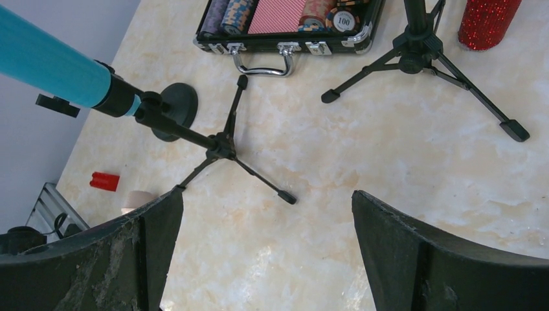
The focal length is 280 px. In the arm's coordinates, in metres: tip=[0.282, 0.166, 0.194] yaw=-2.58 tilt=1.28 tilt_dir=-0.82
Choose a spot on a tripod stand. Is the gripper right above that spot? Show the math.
Tripod stand: at (416, 45)
Spot straight below the gripper: (356, 228)
Gap right in the image: about 0.087 m
Gap up in the image: about 0.146 m
Image right, in the arm's axes = (cos(yaw), sin(yaw)) = (cos(-2.58), sin(-2.58)) = (-0.846, -0.533)
Image up, in the arm's axes = (-sin(yaw), cos(yaw)) = (0.533, -0.846)
Move = gap right * image right + gap up * image up = 0.087 * (-0.846, -0.533) + 0.146 * (0.533, -0.846) = (0.004, -0.170) m
New position = tip + move = (0.282, 0.166) + (0.004, -0.170) = (0.286, -0.004) m
Length of the move = sqrt(0.004^2 + (-0.170)^2) = 0.170 m
Lined up (within 0.02 m)? 0.170 >= 0.02, so no
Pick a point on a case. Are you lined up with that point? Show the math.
Case: at (321, 43)
Spot straight below the gripper: (356, 228)
Gap right in the image: about -0.009 m
Gap up in the image: about 0.213 m
Image right, in the arm's axes = (cos(yaw), sin(yaw)) = (cos(-2.58), sin(-2.58)) = (-0.846, -0.533)
Image up, in the arm's axes = (-sin(yaw), cos(yaw)) = (0.533, -0.846)
Move = gap right * image right + gap up * image up = -0.009 * (-0.846, -0.533) + 0.213 * (0.533, -0.846) = (0.121, -0.175) m
New position = tip + move = (0.282, 0.166) + (0.121, -0.175) = (0.403, -0.009) m
Length of the move = sqrt(0.121^2 + (-0.175)^2) = 0.213 m
Lined up (within 0.02 m)? 0.213 >= 0.02, so no
